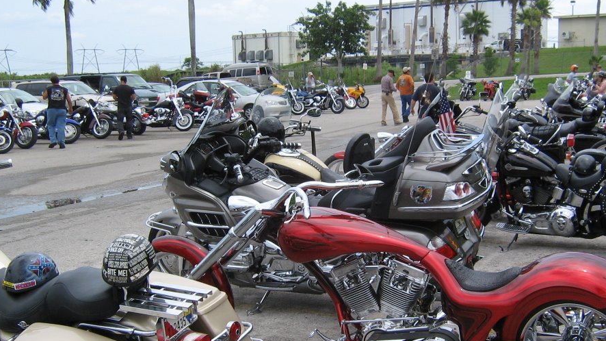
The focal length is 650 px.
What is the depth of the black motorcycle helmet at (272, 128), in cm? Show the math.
Edge pixels: (256, 128), (285, 128)
Physical size ≈ 28.0 cm
Size in pixels = 285 - 256 = 29 px
Distance from the camera = focal length * physical size / size in pixels = 650 * 28.0 / 29 = 627.6 cm
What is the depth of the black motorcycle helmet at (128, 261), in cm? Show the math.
Edge pixels: (102, 261), (155, 261)
Physical size ≈ 23.4 cm
Size in pixels = 155 - 102 = 53 px
Distance from the camera = focal length * physical size / size in pixels = 650 * 23.4 / 53 = 287.0 cm
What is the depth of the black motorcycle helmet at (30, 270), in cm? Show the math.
Edge pixels: (2, 285), (56, 264)
Physical size ≈ 28.2 cm
Size in pixels = sqrt((56 - 2)^2 + (285 - 264)^2) = 58 px
Distance from the camera = focal length * physical size / size in pixels = 650 * 28.2 / 58 = 316.0 cm
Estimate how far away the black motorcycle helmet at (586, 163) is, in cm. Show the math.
Edge pixels: (573, 164), (596, 164)
Physical size ≈ 24.2 cm
Size in pixels = 596 - 573 = 23 px
Distance from the camera = focal length * physical size / size in pixels = 650 * 24.2 / 23 = 683.9 cm
